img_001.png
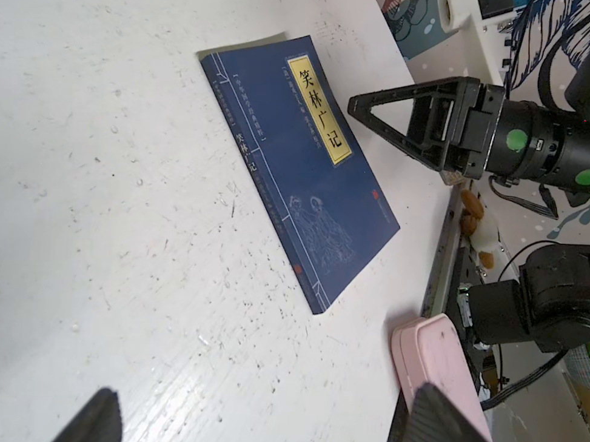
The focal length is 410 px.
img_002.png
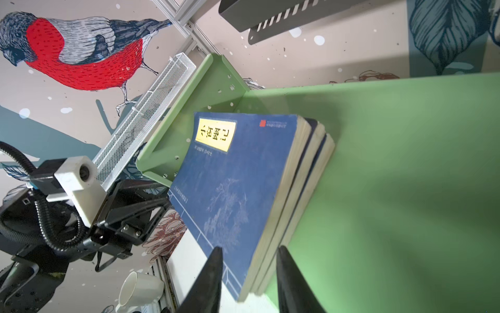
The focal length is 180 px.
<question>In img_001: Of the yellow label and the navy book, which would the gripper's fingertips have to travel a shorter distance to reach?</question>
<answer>navy book</answer>
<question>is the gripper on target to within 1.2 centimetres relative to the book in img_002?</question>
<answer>Nope.</answer>
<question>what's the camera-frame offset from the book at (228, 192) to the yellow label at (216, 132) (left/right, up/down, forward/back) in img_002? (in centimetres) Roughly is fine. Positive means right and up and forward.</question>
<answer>[-2, 6, 4]</answer>
